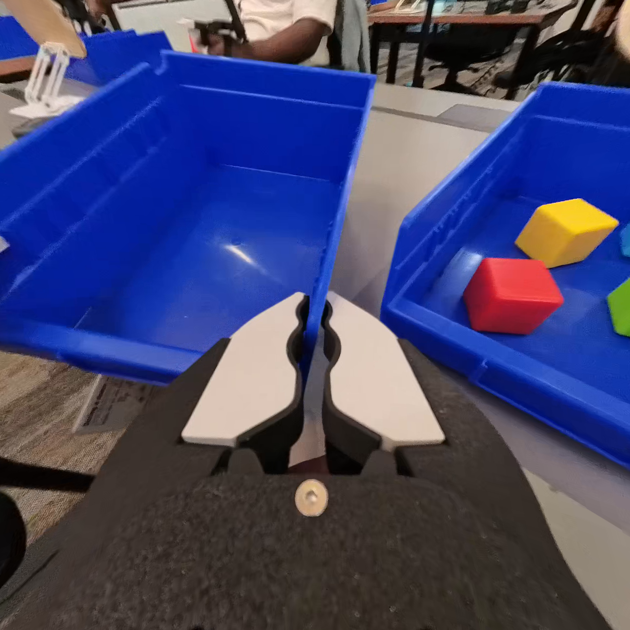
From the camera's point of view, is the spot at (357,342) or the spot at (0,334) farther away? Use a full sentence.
Of the spot at (0,334) and the spot at (357,342), the one with the larger depth is the spot at (0,334).

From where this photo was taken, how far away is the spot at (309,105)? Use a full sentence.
Seen from the camera, the spot at (309,105) lies at a depth of 26.3 centimeters.

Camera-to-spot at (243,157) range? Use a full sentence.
The estimated depth of the spot at (243,157) from the camera is 31.7 centimeters.

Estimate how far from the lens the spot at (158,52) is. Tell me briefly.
The depth at the spot at (158,52) is 90.7 centimeters.

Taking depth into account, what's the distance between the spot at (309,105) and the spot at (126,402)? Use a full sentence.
A string stretched from the spot at (309,105) to the spot at (126,402) would measure 52.3 centimeters.

